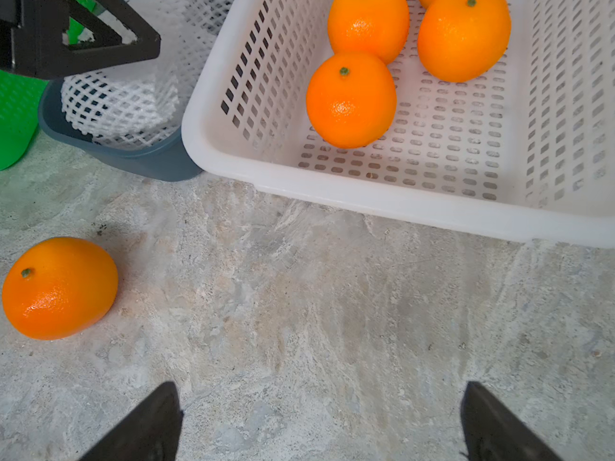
From the tips of the fingers, how far forward along the approach axis is the white basket at (546, 150) (metres)?
0.169
Compute the distance between the fingertips and the orange at (59, 288). I need it in metres.
0.240
Sideways and up-down adjustment to point the claw at the blue bin at (164, 162) (metres)? Count right and down as positive.
[-0.133, -0.001]
Quick check: fingertips to the blue bin at (164, 162), along the approach axis, how far (metres)?
0.203
Find how much the white basket at (546, 150) is above or below the end effector axis, per the wrist camera. I need it in metres. Positive means down.
-0.021
Is the white basket at (546, 150) on the gripper's right or left side?
right
